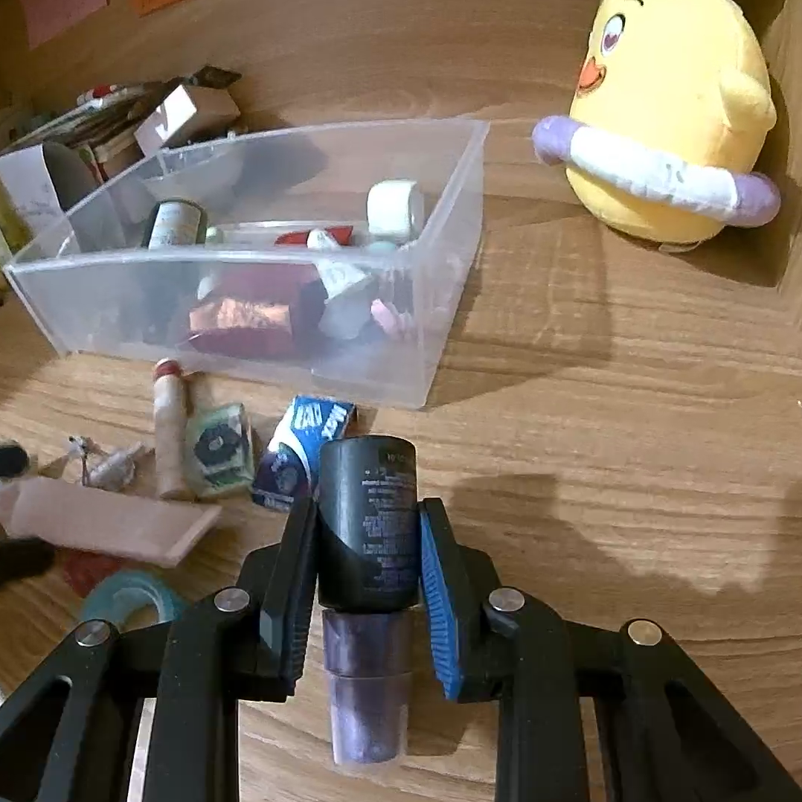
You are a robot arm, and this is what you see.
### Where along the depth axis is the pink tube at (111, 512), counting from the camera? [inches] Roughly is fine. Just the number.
6

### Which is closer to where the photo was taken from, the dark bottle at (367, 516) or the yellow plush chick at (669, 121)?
dark bottle

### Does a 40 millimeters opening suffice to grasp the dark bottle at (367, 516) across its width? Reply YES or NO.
YES

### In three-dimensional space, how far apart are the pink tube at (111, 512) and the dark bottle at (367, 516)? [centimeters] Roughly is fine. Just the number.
10

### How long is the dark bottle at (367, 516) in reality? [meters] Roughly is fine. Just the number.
0.04

